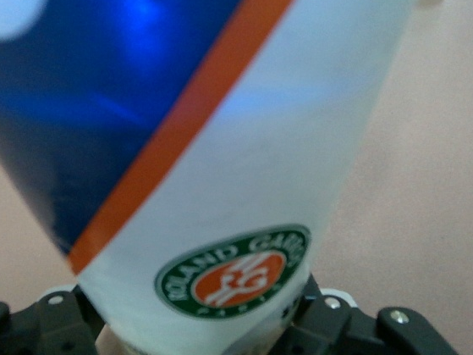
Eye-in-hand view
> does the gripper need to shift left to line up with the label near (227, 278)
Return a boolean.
false
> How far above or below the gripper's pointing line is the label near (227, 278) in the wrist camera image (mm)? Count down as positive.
-48
